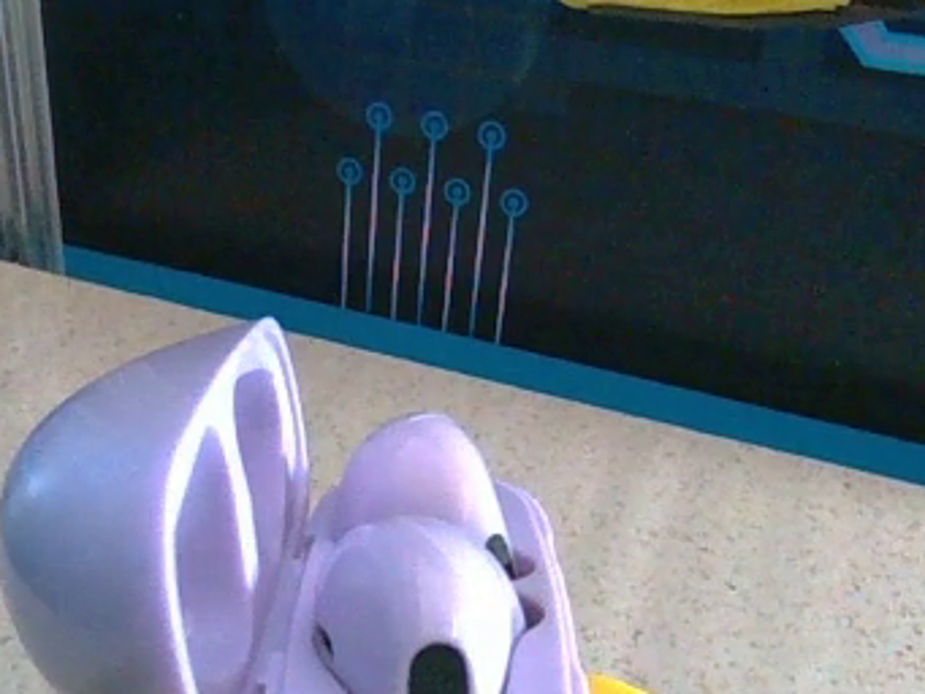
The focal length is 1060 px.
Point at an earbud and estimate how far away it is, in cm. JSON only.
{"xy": [419, 616], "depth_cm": 6.1}
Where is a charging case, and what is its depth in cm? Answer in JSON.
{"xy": [166, 540], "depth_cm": 5.7}
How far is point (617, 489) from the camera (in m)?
0.540
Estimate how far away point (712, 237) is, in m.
0.609
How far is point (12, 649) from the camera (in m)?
0.419
